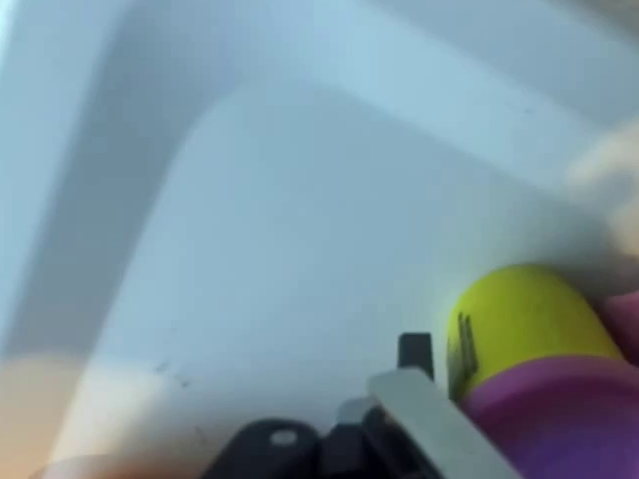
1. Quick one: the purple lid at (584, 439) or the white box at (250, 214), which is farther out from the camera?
the white box
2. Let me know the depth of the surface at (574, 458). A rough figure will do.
0.13 m
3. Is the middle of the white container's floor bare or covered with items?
Mostly bare
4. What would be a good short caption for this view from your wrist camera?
Gripper beside colourful items in a pale bin
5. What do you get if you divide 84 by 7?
Dividing 84 by 7 gives 12.
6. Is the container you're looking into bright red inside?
No, the inside of the container is white or pale bluish-grey.
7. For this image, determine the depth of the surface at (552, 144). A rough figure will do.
0.16 m
